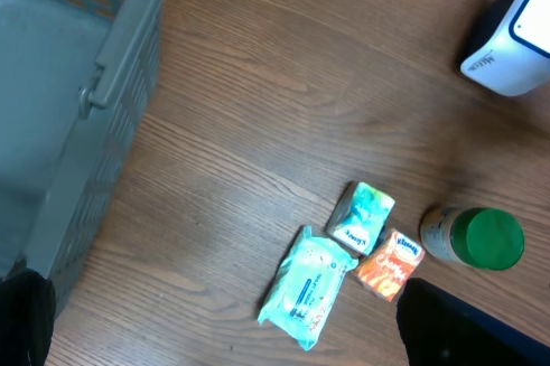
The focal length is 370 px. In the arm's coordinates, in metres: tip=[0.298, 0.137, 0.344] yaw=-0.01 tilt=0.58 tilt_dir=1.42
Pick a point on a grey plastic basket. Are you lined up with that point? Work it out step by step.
Grey plastic basket: pixel (11, 46)
Where the gripper would land: (196, 227)
Gap right in the picture ≈ -0.221 m
Gap up in the picture ≈ 0.210 m
Picture right, in the arm's axes = (cos(yaw), sin(yaw)) = (cos(-0.01), sin(-0.01)) = (1.000, -0.010)
Picture up, in the arm's axes = (-sin(yaw), cos(yaw)) = (0.010, 1.000)
Move = gap right × picture right + gap up × picture up = -0.221 × (1.000, -0.010) + 0.210 × (0.010, 1.000) = (-0.219, 0.212) m
Target = tip + move = (0.298, 0.137) + (-0.219, 0.212) = (0.079, 0.349) m
Length of the move = √((-0.219)² + 0.212²) = 0.305 m
Lined up (within 0.02 m)? 0.305 ≥ 0.02, so no
